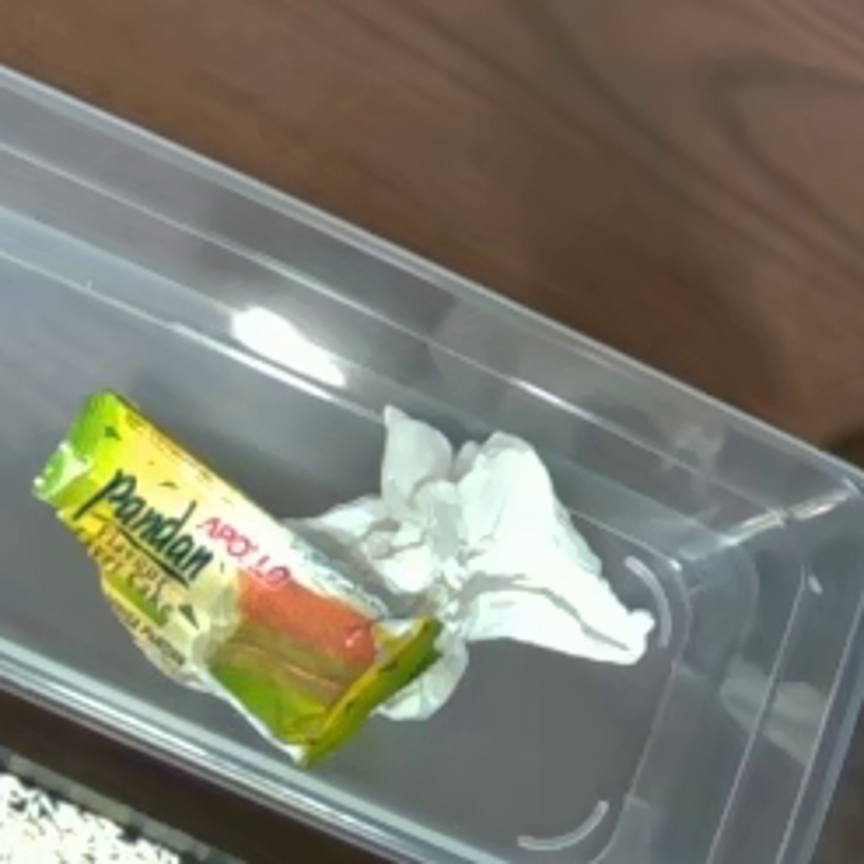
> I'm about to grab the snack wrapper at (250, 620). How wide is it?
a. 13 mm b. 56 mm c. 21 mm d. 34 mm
b.
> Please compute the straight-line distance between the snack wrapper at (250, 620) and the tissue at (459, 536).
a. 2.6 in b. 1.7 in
a.
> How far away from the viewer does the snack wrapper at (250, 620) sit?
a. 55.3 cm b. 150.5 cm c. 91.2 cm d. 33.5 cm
d.
